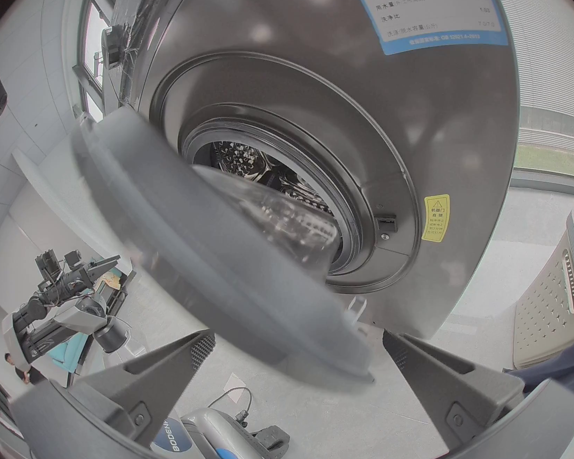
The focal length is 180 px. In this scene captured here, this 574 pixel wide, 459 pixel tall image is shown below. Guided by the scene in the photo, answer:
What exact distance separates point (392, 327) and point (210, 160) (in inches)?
22.89

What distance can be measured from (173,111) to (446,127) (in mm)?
267

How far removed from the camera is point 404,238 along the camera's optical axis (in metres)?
0.162

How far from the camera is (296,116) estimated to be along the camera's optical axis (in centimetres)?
12.7

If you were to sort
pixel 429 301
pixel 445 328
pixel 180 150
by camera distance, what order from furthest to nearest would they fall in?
1. pixel 445 328
2. pixel 180 150
3. pixel 429 301

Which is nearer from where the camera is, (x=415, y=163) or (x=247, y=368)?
(x=415, y=163)

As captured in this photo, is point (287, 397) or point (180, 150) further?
point (287, 397)

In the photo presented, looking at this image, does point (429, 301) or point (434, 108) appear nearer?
point (434, 108)

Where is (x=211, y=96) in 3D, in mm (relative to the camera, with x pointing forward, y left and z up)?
(142, 72, 126)

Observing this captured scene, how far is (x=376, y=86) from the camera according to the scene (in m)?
0.079

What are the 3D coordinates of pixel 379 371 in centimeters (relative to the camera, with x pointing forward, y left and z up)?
(38.5, -25.7, -39.7)

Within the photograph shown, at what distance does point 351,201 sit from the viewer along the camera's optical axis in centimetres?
17.3

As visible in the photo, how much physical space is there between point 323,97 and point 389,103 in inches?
1.64

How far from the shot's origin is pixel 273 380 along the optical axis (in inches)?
20.00

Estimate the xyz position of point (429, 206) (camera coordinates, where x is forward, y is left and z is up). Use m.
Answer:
(0.117, -0.110, 0.019)

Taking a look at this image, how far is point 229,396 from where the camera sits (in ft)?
1.704

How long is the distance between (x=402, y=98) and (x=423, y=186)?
6.3 cm

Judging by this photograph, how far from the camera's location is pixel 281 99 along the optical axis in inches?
4.68

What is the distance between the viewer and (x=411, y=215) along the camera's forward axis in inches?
5.33

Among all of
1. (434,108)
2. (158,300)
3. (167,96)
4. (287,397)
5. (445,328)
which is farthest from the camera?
(158,300)

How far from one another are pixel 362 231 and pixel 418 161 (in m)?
0.108

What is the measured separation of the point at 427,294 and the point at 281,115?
28.5 cm

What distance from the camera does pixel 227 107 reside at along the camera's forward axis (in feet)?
0.488
